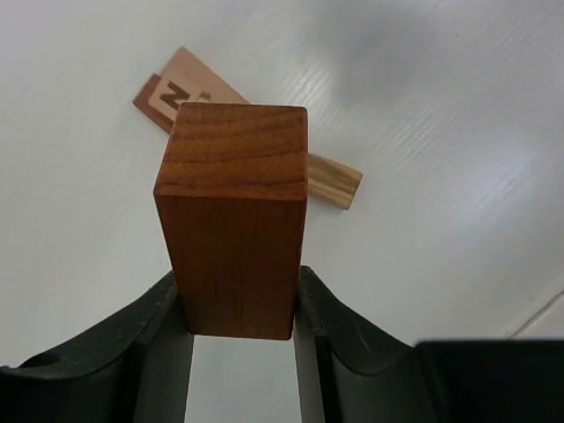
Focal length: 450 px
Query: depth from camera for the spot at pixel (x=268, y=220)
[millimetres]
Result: 87 millimetres
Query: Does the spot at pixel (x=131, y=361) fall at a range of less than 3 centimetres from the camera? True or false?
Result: false
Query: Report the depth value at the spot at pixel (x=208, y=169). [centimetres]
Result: 8.7 centimetres
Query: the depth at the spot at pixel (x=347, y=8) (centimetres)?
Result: 34.1 centimetres
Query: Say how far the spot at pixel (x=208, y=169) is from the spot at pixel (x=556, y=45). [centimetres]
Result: 34.7 centimetres
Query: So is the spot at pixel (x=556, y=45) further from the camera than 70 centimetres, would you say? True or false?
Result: false
